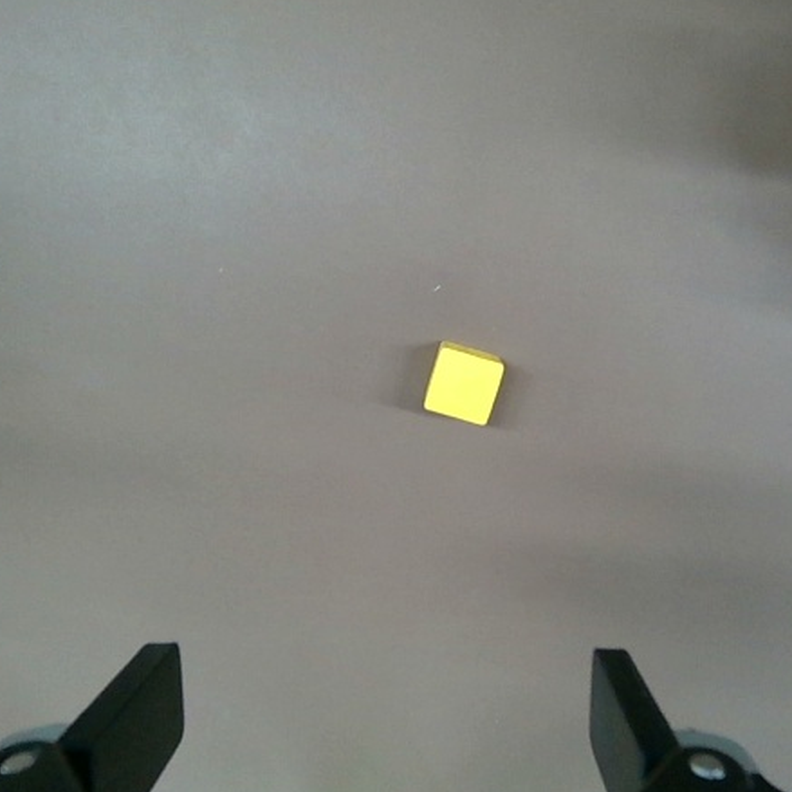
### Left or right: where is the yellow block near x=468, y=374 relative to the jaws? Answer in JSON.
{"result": "right"}

